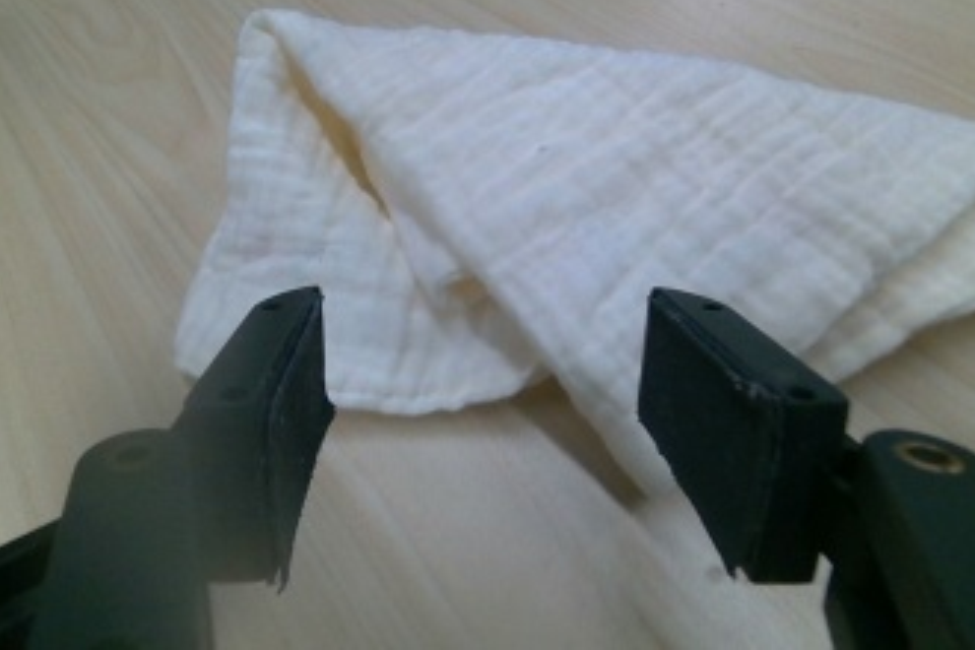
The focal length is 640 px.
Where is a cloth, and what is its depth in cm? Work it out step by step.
Position in the image: (571, 193)
Endpoints: (229, 186), (925, 326)
Size in the image = √((925 − 229)² + (326 − 186)²) = 710 px
Real size ≈ 17.7 cm
Distance = focal length × real size ÷ size in the image = 640 × 17.7 ÷ 710 = 16.0 cm
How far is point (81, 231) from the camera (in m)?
0.229
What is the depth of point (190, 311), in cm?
18.6
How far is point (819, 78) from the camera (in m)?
0.199
